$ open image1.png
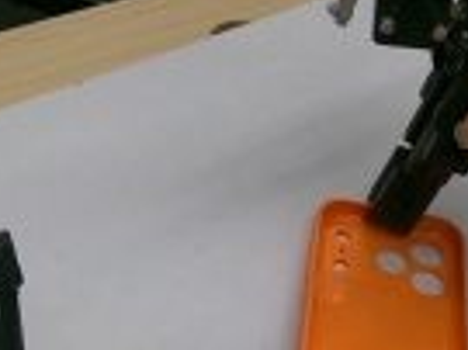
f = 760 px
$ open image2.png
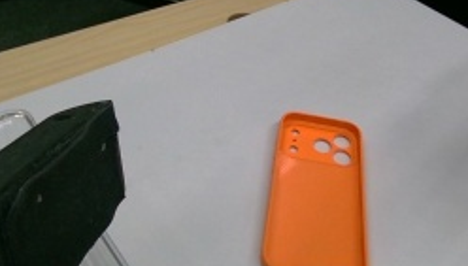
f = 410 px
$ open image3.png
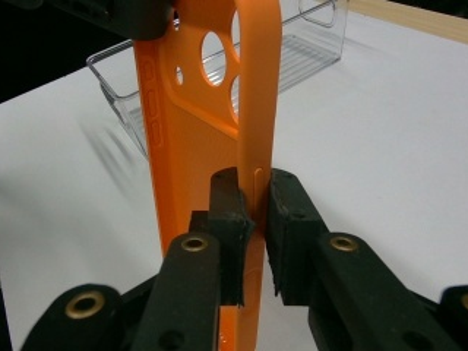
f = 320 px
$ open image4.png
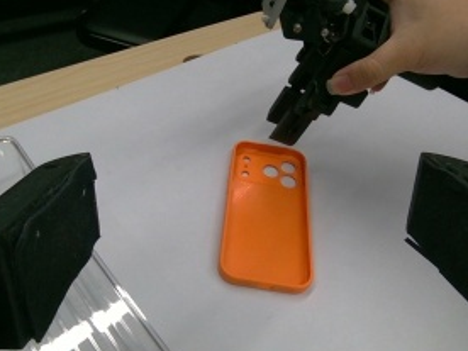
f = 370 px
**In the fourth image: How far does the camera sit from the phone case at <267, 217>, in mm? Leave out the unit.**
332

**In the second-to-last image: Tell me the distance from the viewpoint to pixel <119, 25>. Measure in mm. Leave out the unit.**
89

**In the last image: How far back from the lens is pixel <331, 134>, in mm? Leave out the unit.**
432

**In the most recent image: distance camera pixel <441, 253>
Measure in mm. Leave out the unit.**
87

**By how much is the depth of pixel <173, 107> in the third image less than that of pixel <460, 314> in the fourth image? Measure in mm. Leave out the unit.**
180

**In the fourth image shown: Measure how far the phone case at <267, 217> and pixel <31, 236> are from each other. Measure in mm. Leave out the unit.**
274

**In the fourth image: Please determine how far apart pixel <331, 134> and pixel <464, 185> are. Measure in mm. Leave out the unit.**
362

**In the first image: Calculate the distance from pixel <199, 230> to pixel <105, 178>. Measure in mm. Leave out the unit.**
58

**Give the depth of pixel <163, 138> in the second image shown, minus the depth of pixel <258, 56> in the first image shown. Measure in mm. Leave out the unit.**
-132

